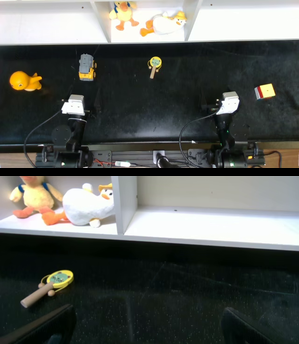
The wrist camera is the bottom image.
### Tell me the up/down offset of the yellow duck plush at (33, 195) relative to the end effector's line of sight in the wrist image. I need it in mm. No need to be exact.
up 40

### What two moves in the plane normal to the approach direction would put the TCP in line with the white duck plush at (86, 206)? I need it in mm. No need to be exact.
left 130, up 27

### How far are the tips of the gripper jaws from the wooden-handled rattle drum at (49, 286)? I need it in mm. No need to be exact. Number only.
281

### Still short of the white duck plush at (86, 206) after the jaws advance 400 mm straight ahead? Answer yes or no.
no

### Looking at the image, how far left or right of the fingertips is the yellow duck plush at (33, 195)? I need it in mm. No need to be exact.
left 292

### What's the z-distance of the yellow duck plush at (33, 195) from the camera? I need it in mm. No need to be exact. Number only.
374

